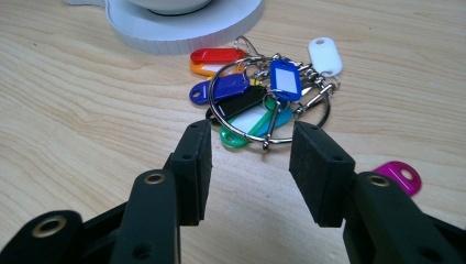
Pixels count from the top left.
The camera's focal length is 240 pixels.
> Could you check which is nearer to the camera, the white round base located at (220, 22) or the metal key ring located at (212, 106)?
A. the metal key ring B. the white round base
A.
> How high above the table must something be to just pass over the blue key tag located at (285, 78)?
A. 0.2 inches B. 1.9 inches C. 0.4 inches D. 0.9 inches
D.
